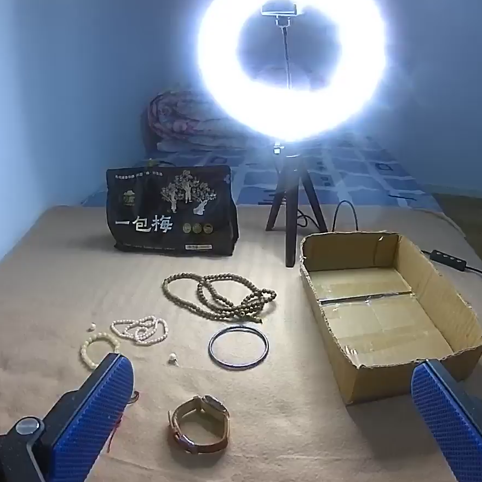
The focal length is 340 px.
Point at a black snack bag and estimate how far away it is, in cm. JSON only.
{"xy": [173, 210], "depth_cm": 56.5}
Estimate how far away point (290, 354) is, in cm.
38.5
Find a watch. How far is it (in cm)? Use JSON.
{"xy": [207, 405], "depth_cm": 30.4}
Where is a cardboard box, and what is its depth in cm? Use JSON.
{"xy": [386, 313], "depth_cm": 43.7}
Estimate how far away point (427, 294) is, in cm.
43.9
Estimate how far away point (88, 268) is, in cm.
54.2
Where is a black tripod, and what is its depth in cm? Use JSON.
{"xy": [292, 174], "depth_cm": 54.2}
